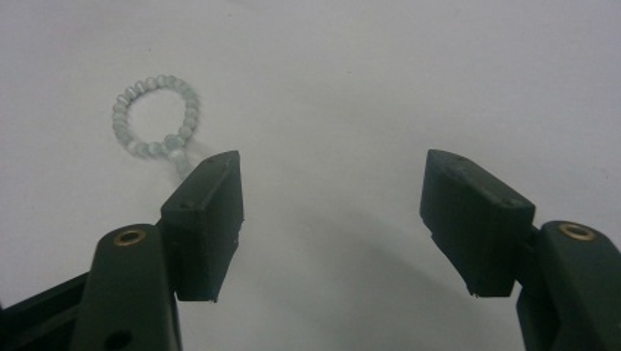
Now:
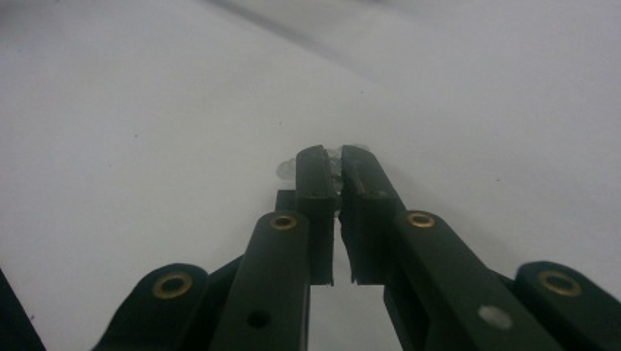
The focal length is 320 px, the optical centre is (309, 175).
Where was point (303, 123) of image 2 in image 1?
[173, 47]
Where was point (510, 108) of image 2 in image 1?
[363, 15]
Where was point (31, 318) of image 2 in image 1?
out of view
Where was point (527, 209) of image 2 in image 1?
[373, 92]
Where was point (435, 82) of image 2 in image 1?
[299, 0]
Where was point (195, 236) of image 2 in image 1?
[62, 157]
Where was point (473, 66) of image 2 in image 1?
out of view
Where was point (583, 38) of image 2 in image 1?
out of view
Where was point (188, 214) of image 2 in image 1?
[54, 139]
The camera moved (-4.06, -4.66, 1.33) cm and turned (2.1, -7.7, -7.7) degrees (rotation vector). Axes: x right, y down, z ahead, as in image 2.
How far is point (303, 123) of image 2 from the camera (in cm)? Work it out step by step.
Match in image 1: (173, 47)
Lens distortion: small
With the camera's turn undone = (173, 47) rotated by (-2.1, 7.7, 7.7) degrees = (239, 52)
Parallax in y = 52 - 123 = -71 px
Pixels from centre = 52 - 175 = -123 px
Depth = (focal length · move down - pixels from centre · move ahead) / parallax = (320 · (-4.66) - (-123) · 1.33) / (-71) = (-1491.2 - (-163.59)) / (-71) = -1327.61 / (-71) = 18.7 cm
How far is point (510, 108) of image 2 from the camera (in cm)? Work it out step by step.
Match in image 1: (363, 15)
Lens distortion: small
With the camera's turn undone = (363, 15) rotated by (-2.1, 7.7, 7.7) degrees = (428, 36)
Parallax in x = 428 - 510 = -82 px
Pixels from centre = 428 - 309 = 119 px
Depth = (focal length · move right - pixels from centre · move ahead) / parallax = (320 · (-4.06) - 119 · 1.33) / (-82) = (-1299.2 - 158.27) / (-82) = -1457.47 / (-82) = 17.8 cm
